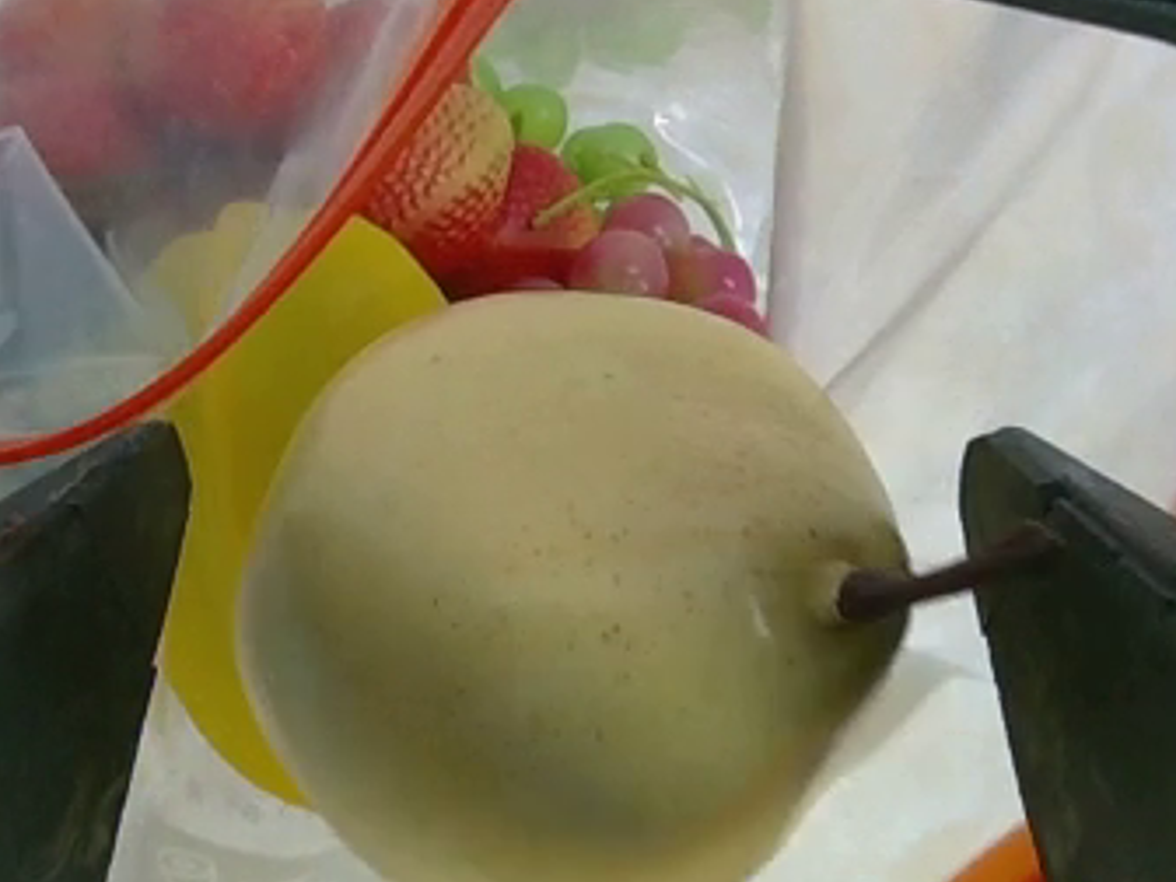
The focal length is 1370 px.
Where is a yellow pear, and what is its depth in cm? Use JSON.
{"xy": [554, 663], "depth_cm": 12.3}
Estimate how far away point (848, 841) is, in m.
0.332
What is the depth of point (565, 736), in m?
0.123
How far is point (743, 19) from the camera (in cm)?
38.3
